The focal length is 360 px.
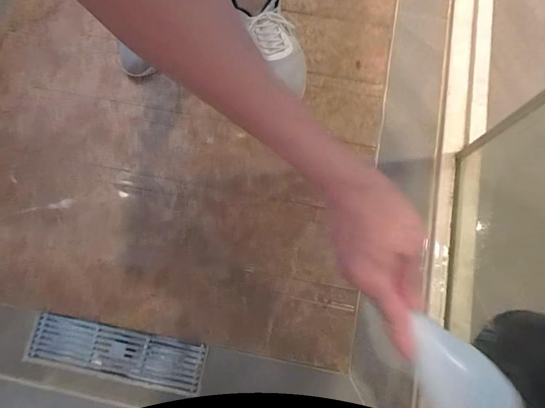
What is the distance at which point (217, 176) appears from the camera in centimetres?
65.2

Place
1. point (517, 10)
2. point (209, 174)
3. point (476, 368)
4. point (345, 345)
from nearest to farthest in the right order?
point (476, 368)
point (345, 345)
point (209, 174)
point (517, 10)

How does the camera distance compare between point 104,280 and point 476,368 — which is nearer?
point 476,368

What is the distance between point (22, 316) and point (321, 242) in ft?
1.71

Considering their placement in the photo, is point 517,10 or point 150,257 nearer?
point 150,257

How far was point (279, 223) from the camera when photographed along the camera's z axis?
63.5 centimetres

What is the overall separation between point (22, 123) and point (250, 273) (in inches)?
20.29

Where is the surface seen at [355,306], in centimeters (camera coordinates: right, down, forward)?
(14.0, 17.4, 60.4)

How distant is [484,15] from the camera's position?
2.291 feet

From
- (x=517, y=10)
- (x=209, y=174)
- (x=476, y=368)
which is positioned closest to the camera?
(x=476, y=368)

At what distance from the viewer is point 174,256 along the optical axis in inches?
24.56

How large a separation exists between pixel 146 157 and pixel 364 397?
22.14 inches

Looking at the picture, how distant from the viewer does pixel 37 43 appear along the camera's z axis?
2.332ft

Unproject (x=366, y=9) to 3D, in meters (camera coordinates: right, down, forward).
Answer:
(0.191, -0.397, 0.724)

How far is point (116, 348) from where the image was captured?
0.61 m

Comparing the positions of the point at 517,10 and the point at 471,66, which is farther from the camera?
the point at 517,10

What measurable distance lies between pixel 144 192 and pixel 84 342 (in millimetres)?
275

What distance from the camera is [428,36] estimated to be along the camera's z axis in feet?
2.37

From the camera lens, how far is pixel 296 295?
608 mm

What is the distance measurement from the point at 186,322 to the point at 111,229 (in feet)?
0.69

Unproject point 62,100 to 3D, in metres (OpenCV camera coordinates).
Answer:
(-0.402, -0.198, 0.682)

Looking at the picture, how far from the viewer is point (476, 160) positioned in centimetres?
61.2

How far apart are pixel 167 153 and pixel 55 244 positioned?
0.825ft
